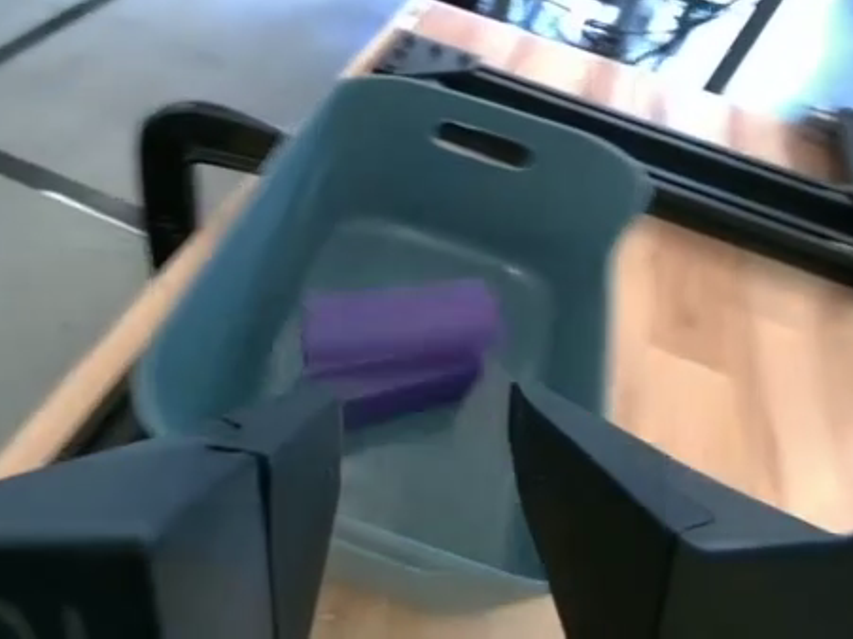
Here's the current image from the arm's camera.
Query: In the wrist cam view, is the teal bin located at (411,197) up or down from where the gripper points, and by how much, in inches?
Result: Up: 0.1 in.
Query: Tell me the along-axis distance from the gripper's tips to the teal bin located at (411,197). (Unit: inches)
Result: About 8.0 in.
